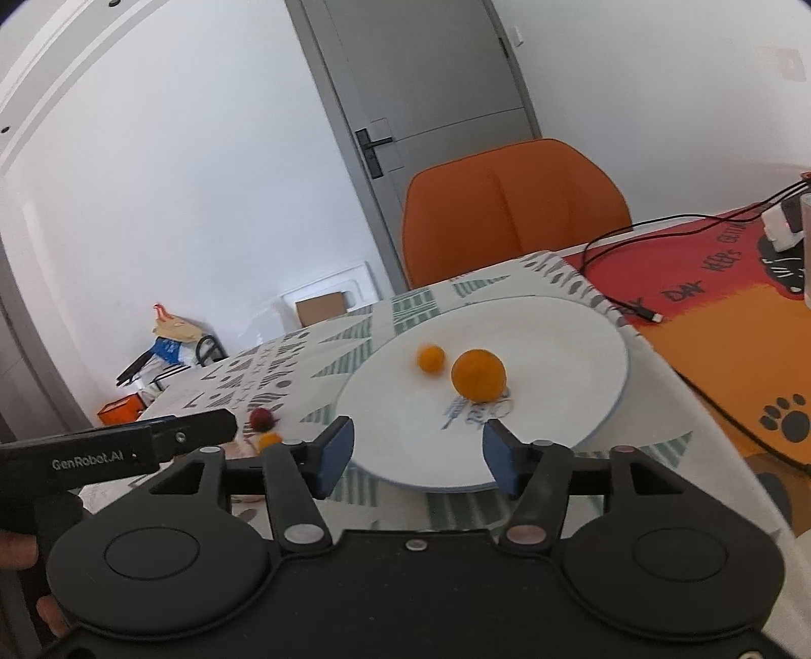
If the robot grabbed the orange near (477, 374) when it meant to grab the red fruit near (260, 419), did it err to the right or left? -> right
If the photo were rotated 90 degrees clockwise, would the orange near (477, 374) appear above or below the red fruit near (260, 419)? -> below
